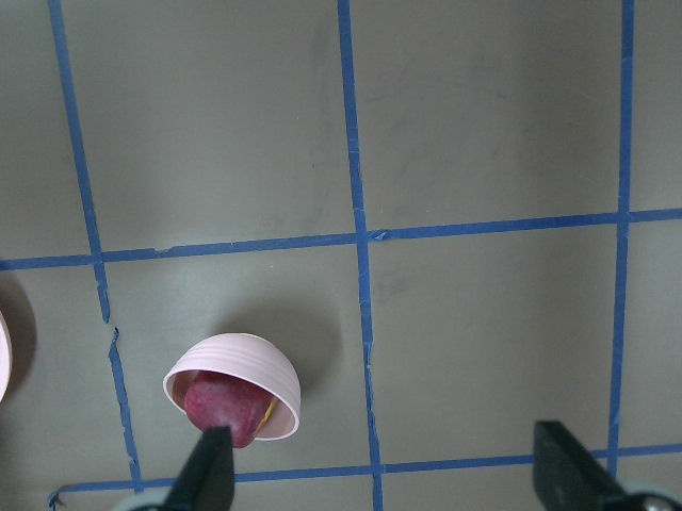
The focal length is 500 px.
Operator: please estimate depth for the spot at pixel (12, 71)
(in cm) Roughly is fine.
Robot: 42
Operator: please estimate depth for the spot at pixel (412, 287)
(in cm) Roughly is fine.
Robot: 46
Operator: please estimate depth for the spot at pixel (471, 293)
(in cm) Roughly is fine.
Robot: 46
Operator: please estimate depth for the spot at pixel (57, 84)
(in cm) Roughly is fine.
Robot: 42
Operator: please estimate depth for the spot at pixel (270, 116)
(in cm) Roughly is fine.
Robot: 43
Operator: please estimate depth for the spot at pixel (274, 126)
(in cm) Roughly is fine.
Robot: 43
